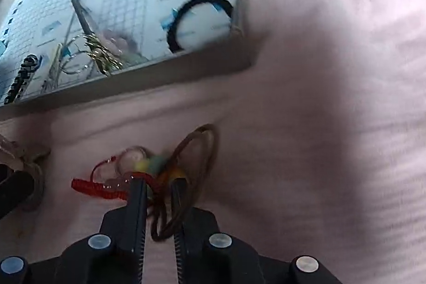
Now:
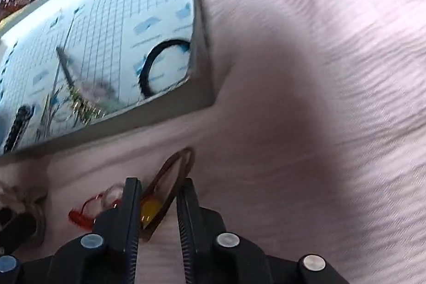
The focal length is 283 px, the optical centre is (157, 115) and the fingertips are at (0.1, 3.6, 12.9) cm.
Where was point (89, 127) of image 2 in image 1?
[105, 80]
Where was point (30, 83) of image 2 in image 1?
[38, 34]
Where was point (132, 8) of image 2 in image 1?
out of view
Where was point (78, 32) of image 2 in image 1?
out of view
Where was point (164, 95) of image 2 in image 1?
[194, 52]
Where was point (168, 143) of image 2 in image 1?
[196, 105]
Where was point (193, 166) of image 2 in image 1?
[220, 141]
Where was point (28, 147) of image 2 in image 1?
[32, 99]
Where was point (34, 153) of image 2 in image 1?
[39, 106]
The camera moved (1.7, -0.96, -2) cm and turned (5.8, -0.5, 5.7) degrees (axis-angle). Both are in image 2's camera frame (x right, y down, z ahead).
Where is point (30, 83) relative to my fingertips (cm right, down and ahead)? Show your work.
In image 1: (38, 34)
Lens distortion: too large to triangulate
Depth by eye ≈ 31.9 cm
Right of the camera ≈ -15.6 cm
Down from the camera ≈ -3.9 cm
Offset = (right, down, depth) - fingertips = (-15.6, -3.9, 31.9) - (0.1, 3.6, 12.9) = (-15.7, -7.5, 19.0) cm
Between the fingers? no
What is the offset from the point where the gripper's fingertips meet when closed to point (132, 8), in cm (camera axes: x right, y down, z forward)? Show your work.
In image 1: out of view, so can't triangulate
Depth by eye ≈ 27.8 cm
Right of the camera ≈ -2.7 cm
Down from the camera ≈ -11.1 cm
Offset = (right, down, depth) - fingertips = (-2.7, -11.1, 27.8) - (0.1, 3.6, 12.9) = (-2.8, -14.7, 14.9) cm
Between the fingers? no
